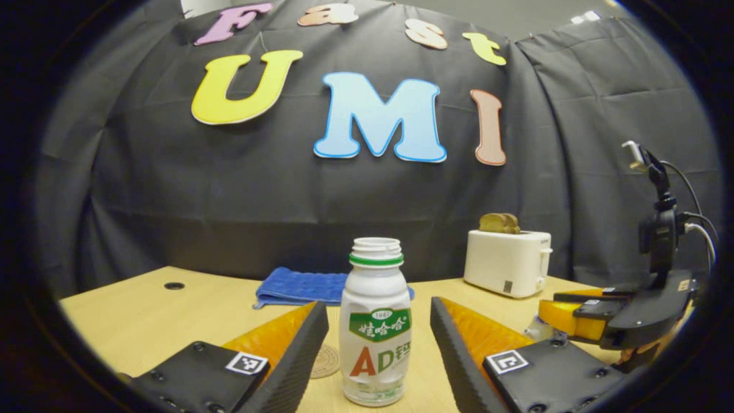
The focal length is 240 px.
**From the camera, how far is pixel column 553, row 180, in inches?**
Approximately 24.3 in.

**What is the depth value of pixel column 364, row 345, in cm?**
That's 15.0 cm.

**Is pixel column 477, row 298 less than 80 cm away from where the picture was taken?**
yes

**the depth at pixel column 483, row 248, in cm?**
Close to 52.6 cm.

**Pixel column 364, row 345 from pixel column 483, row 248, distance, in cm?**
Around 48.0 cm, point to point.

